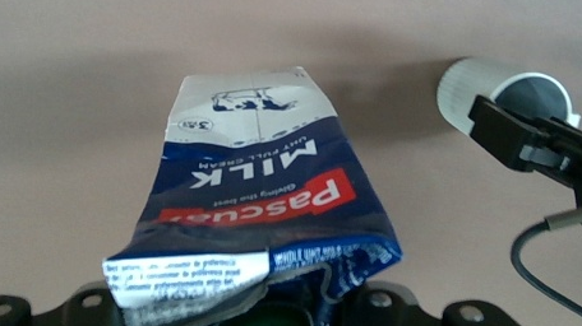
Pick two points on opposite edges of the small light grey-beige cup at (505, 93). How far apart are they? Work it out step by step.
Actual span ~ 11.1 cm
Endpoints: (438, 98), (565, 89)
Span in the image = sqrt((565 - 438)**2 + (98 - 89)**2) = 127 px
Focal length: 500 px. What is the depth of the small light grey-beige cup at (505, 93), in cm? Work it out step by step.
Depth = focal length * actual span / span in the image = 500 * 11.1 / 127 = 43.7 cm
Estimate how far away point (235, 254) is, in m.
0.106
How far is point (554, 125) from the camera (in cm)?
35.7
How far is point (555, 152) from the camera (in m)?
0.338
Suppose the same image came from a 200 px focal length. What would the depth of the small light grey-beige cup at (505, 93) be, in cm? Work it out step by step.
Depth = focal length * actual span / span in the image = 200 * 11.1 / 127 = 17.5 cm
